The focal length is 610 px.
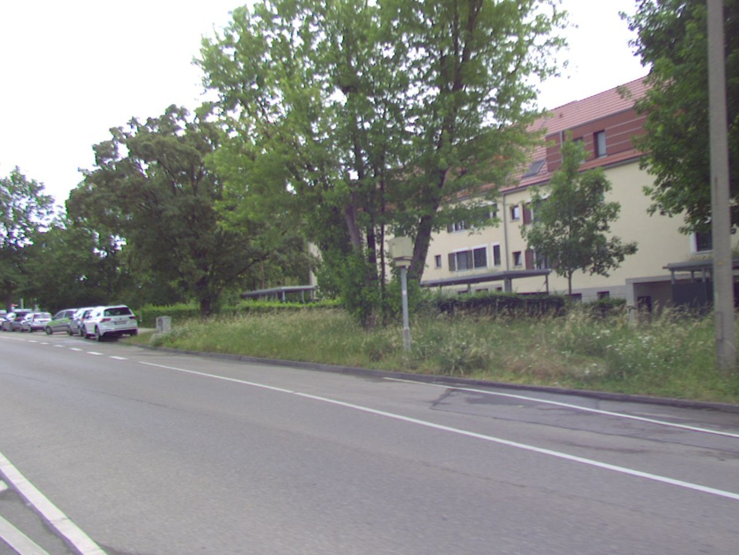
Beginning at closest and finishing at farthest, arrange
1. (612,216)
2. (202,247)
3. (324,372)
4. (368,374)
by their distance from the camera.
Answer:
(368,374) → (324,372) → (612,216) → (202,247)

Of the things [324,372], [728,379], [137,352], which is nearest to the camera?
[728,379]

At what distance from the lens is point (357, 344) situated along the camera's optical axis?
15.0 meters

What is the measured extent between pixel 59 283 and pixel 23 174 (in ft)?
41.3

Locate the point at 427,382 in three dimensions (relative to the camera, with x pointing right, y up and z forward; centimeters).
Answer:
(117, -202, 1207)

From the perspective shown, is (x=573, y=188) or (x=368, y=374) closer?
(x=368, y=374)

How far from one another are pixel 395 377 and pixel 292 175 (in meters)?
10.9

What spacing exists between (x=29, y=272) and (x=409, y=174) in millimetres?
56393

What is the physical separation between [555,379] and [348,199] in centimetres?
893

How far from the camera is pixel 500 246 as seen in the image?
1509 inches

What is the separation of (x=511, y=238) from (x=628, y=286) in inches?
342

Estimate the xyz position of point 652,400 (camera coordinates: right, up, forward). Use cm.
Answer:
(421, -178, 873)

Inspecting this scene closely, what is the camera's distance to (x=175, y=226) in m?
28.9

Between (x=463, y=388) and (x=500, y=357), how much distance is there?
4.78 ft

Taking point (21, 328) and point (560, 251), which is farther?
point (21, 328)

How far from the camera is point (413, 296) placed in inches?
753

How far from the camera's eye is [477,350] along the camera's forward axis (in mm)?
12591

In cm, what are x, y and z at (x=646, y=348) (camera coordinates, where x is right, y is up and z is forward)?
(510, -127, 1083)

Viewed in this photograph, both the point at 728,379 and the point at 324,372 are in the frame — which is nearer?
the point at 728,379

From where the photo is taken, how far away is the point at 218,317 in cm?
3118

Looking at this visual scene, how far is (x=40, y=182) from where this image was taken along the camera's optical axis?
67.0m

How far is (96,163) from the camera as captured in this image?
27.9 m

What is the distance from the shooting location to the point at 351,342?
1531cm
